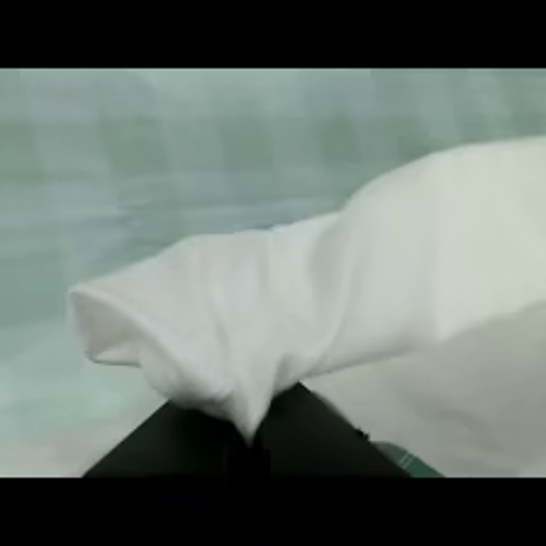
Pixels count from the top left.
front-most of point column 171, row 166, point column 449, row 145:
point column 171, row 166
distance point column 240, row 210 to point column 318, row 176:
72 millimeters
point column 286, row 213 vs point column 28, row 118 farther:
point column 286, row 213
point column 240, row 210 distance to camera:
380 millimeters
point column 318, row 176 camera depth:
417 millimeters
